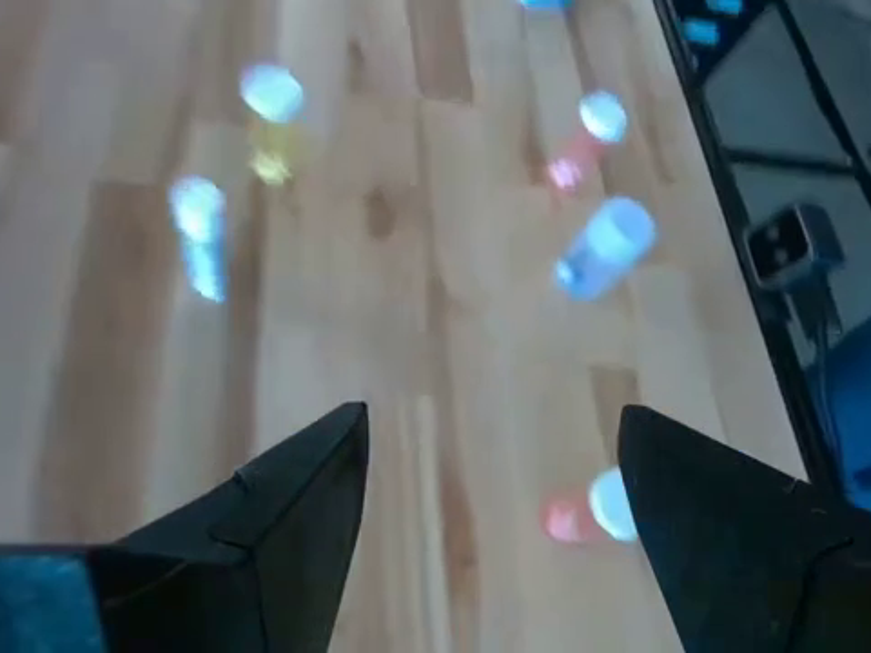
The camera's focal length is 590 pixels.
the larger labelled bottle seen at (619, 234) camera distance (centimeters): 31
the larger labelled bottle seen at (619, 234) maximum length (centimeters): 7
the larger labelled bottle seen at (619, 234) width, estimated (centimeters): 3
